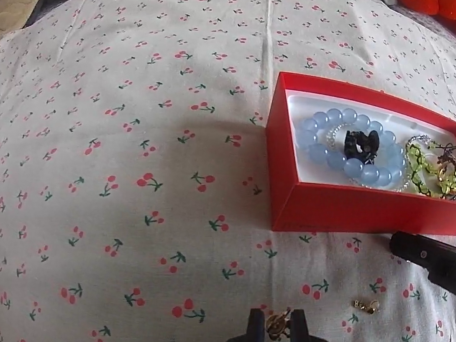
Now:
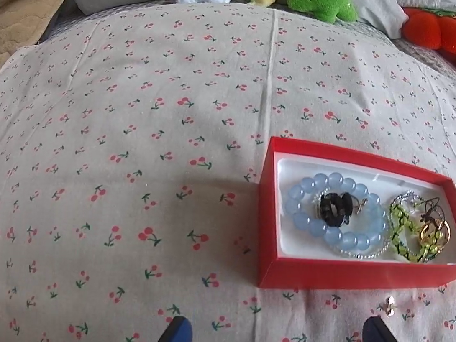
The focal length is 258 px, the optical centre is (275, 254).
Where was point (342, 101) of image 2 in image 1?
[345, 53]
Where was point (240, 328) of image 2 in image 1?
[254, 275]
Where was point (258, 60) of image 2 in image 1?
[256, 17]
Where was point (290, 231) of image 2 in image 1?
[306, 163]
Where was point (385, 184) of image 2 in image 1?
[397, 125]
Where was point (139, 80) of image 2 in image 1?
[133, 40]
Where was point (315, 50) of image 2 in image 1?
[313, 8]
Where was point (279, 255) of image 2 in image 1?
[300, 180]
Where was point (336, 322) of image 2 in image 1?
[358, 267]
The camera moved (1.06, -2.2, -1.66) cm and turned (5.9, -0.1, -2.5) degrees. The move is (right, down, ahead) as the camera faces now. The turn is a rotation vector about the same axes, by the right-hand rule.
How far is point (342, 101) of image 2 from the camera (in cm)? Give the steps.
In image 1: (345, 53)
Lens distortion: too large to triangulate
Depth by eye ≈ 27.0 cm
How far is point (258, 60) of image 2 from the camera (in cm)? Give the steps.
In image 1: (256, 17)
Lens distortion: too large to triangulate
Depth by eye ≈ 26.7 cm
